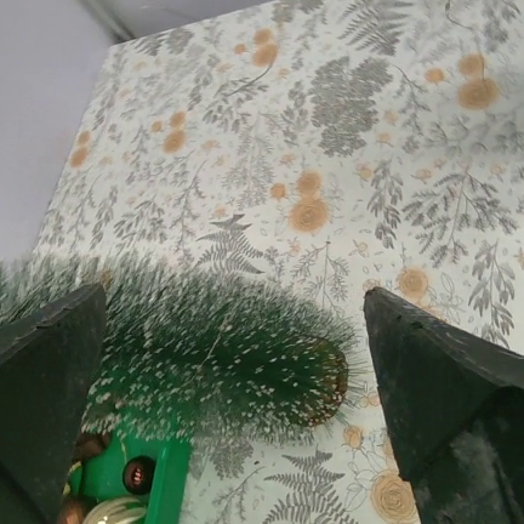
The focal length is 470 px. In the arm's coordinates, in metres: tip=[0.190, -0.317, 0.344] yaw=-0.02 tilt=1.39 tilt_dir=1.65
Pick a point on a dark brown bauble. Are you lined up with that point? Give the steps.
Dark brown bauble: at (137, 473)
Spot straight below the gripper: (417, 424)
Offset right in the picture ≈ -0.272 m
Offset up in the picture ≈ -0.036 m
Picture right, in the arm's axes = (cos(yaw), sin(yaw)) = (cos(-0.02), sin(-0.02)) = (1.000, -0.020)
Picture up, in the arm's axes = (-sin(yaw), cos(yaw)) = (0.020, 1.000)
Move = offset right · picture right + offset up · picture up = -0.272 · (1.000, -0.020) + (-0.036) · (0.020, 1.000) = (-0.273, -0.031) m
New position = tip + move = (0.190, -0.317) + (-0.273, -0.031) = (-0.083, -0.348) m
Distance to move = √((-0.273)² + (-0.031)²) = 0.275 m
Lined up (within 0.02 m)? 0.275 ≥ 0.02, so no
